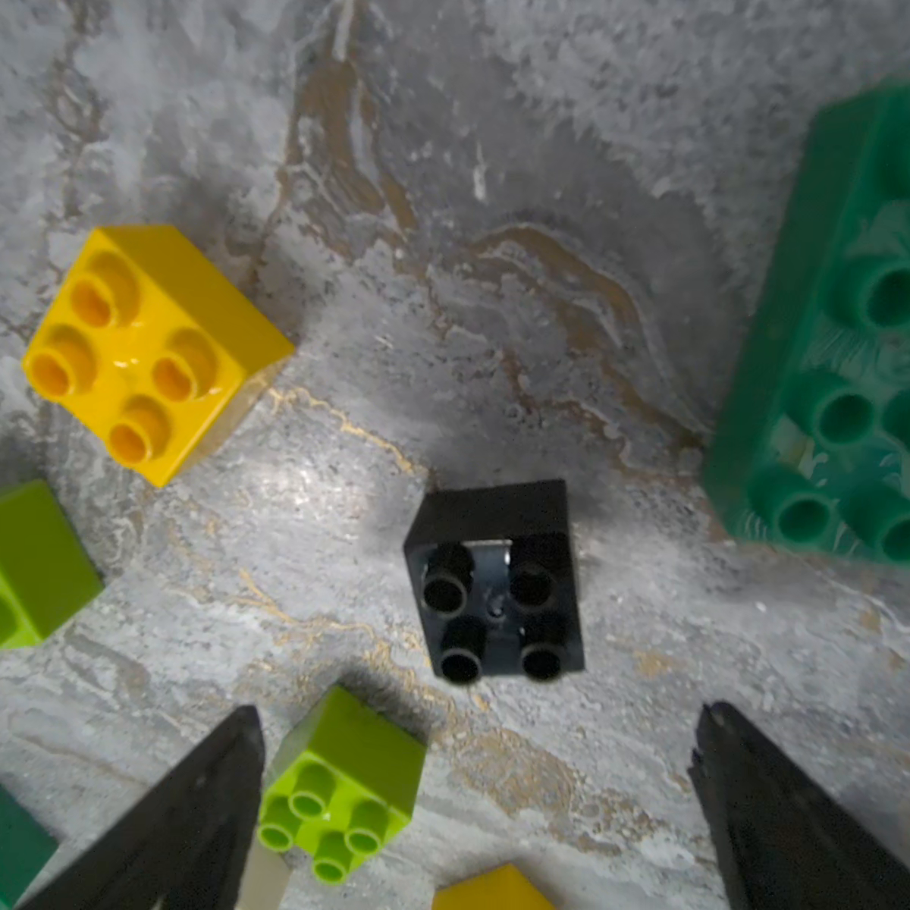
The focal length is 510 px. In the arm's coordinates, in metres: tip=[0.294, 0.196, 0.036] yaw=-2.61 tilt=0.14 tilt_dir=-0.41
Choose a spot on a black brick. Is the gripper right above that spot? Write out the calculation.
Black brick: at (496, 582)
Where the gripper would land: (495, 689)
Error right in the image: about 0.000 m
Error up in the image: about 0.024 m
Image right, in the arm's axes = (cos(yaw), sin(yaw)) = (cos(-2.61), sin(-2.61)) = (-0.862, -0.507)
Image up, in the arm's axes = (-sin(yaw), cos(yaw)) = (0.507, -0.862)
Move = error right * image right + error up * image up = 0.000 * (-0.862, -0.507) + 0.024 * (0.507, -0.862) = (0.012, -0.021) m
Target = tip + move = (0.294, 0.196) + (0.012, -0.021) = (0.306, 0.175) m
Distance to move = sqrt(0.012^2 + (-0.021)^2) = 0.024 m
Lined up (within 0.02 m)? 0.024 >= 0.02, so no
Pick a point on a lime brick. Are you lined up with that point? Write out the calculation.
Lime brick: at (340, 779)
Where the gripper would land: (495, 689)
Error right in the image: about -0.037 m
Error up in the image: about -0.032 m
Image right, in the arm's axes = (cos(yaw), sin(yaw)) = (cos(-2.61), sin(-2.61)) = (-0.862, -0.507)
Image up, in the arm's axes = (-sin(yaw), cos(yaw)) = (0.507, -0.862)
Move = error right * image right + error up * image up = -0.037 * (-0.862, -0.507) + (-0.032) * (0.507, -0.862) = (0.016, 0.046) m
Target = tip + move = (0.294, 0.196) + (0.016, 0.046) = (0.310, 0.242) m
Distance to move = sqrt(0.016^2 + 0.046^2) = 0.049 m
Lined up (within 0.02 m)? 0.049 >= 0.02, so no
